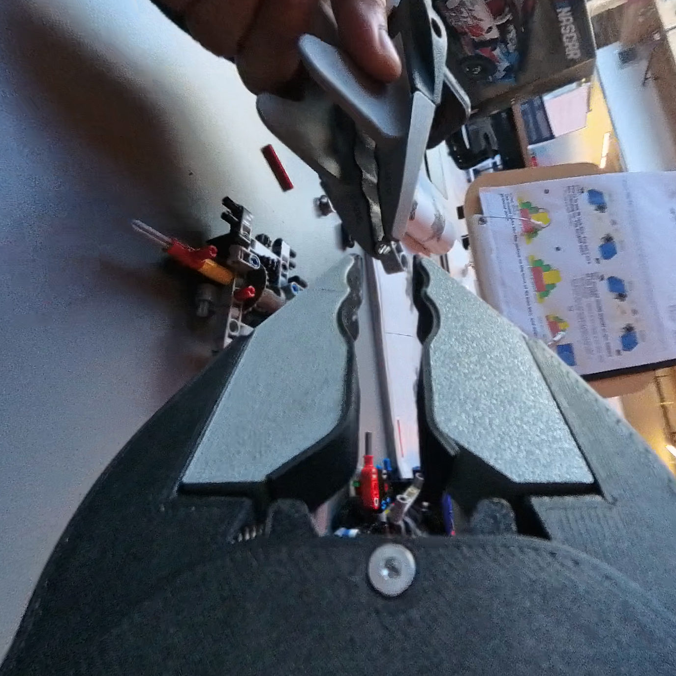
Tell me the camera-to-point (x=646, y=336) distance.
51.2cm
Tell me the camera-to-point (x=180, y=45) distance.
21.0cm
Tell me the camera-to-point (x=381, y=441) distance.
33.0cm
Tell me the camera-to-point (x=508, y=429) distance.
7.1cm
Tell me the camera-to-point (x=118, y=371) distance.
16.4cm
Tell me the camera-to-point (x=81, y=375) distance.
15.3cm
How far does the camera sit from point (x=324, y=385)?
8.4cm
